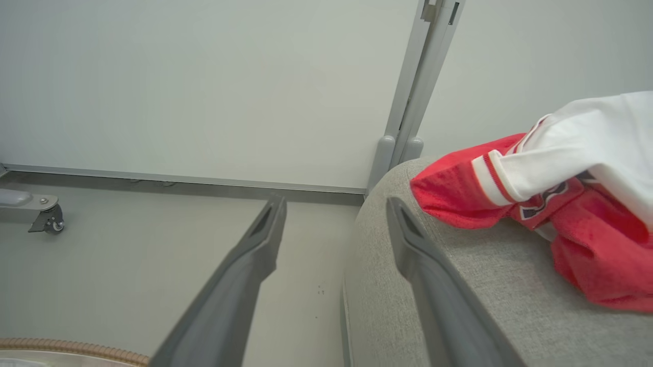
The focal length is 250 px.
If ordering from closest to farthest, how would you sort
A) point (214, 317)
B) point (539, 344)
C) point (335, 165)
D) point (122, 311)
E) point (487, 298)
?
point (214, 317)
point (539, 344)
point (487, 298)
point (122, 311)
point (335, 165)

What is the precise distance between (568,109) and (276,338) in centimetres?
50.6

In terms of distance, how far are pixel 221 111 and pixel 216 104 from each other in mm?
18

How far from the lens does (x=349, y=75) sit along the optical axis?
0.501 metres

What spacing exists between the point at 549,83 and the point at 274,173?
65.0 centimetres

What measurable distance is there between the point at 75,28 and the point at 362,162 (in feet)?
2.089

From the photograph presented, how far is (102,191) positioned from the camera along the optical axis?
681 mm

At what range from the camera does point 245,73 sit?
493 mm

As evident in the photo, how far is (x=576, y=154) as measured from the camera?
136 millimetres

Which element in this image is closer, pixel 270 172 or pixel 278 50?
pixel 278 50

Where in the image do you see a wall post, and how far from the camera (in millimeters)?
(408,102), 545 millimeters

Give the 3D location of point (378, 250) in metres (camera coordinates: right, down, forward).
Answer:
(0.055, 0.052, 0.268)

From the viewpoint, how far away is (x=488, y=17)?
0.438 metres

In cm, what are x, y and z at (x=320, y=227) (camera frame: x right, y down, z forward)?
(-1.9, 6.7, 67.2)

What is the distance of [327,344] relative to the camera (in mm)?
451

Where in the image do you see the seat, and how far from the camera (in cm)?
[524,292], 16.0 cm

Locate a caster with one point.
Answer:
[48, 219]

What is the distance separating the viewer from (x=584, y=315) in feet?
0.465

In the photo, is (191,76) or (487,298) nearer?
(487,298)

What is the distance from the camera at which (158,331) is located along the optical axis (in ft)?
1.422
